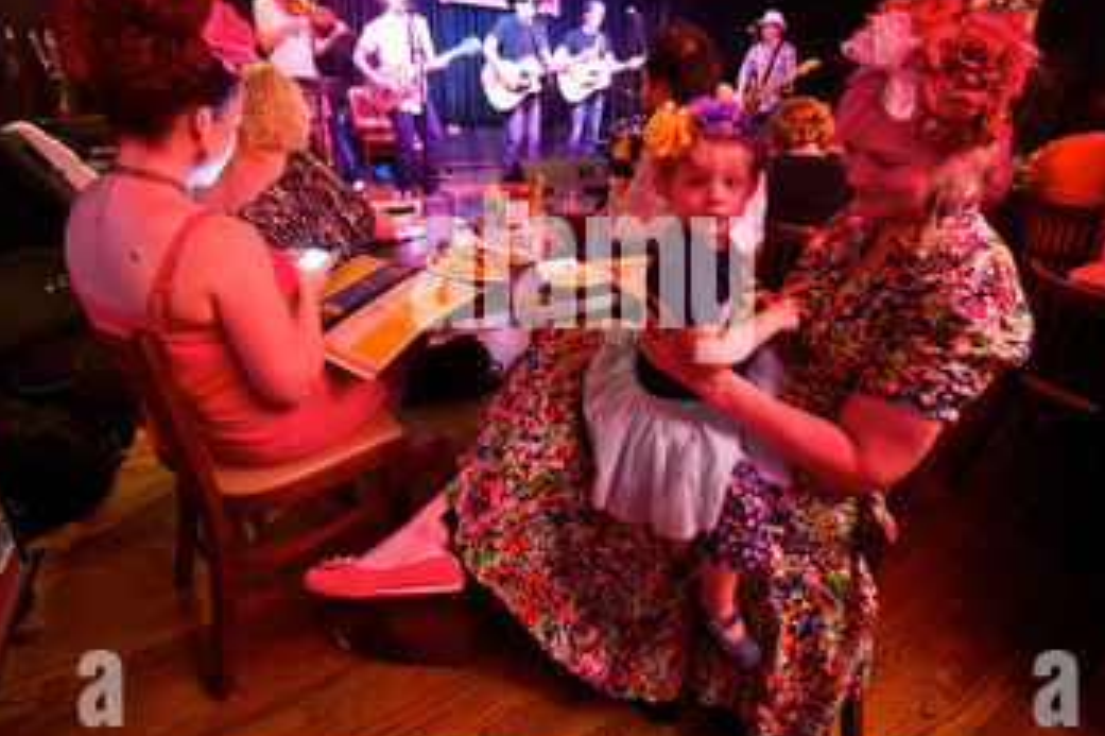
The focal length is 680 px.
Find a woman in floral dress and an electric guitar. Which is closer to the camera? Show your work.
Woman in floral dress: pixel (835, 415), depth ≈ 91.1 cm
Electric guitar: pixel (412, 78), depth ≈ 463.9 cm
Compare the depths: 91.1 < 463.9
Closer to the camera: woman in floral dress
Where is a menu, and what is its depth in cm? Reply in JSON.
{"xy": [386, 317], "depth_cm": 120.0}
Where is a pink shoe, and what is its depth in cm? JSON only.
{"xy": [386, 578], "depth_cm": 107.3}
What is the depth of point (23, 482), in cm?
141.6
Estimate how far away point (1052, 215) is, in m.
2.151
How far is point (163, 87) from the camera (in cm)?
92.6
